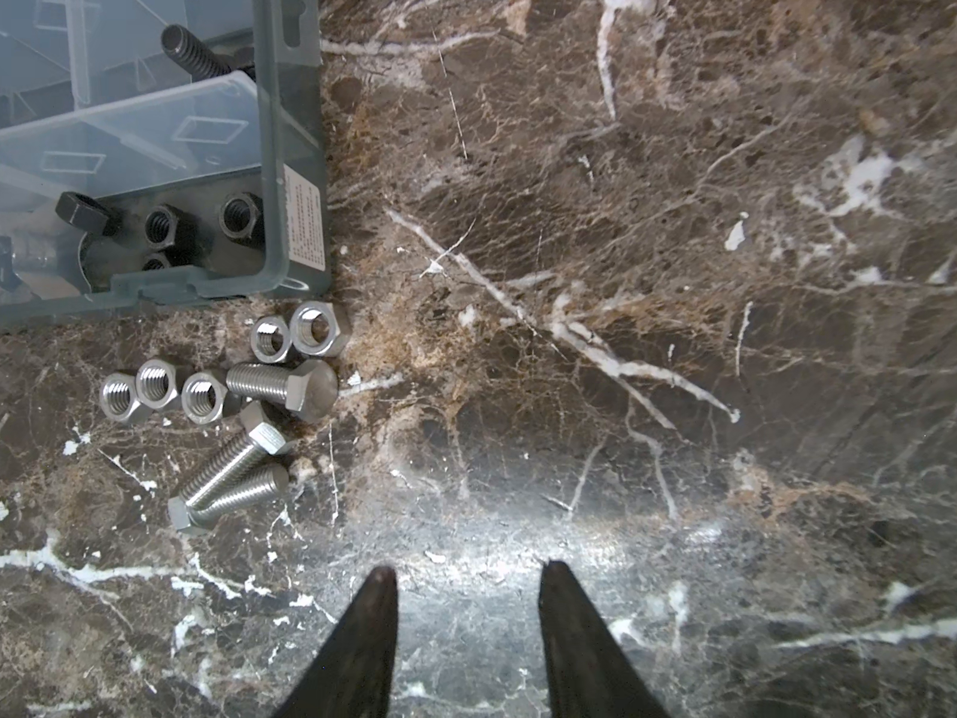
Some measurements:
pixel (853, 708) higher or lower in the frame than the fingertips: lower
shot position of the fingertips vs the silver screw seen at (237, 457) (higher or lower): lower
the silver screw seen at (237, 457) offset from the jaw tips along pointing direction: 80 mm
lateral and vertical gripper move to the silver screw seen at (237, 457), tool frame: left 102 mm / down 31 mm
